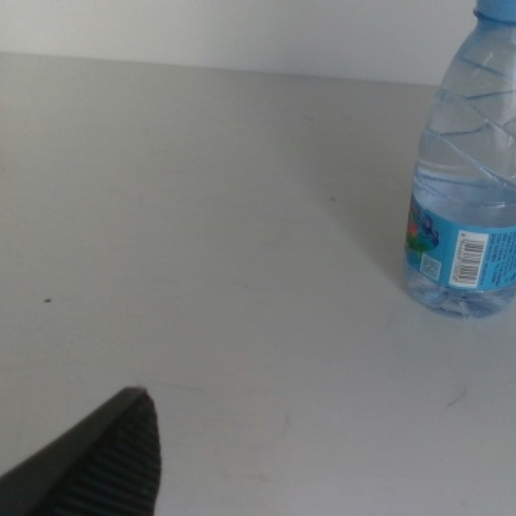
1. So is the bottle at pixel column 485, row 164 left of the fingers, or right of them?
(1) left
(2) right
2
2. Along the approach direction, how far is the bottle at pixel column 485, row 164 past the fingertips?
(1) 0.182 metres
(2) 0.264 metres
1
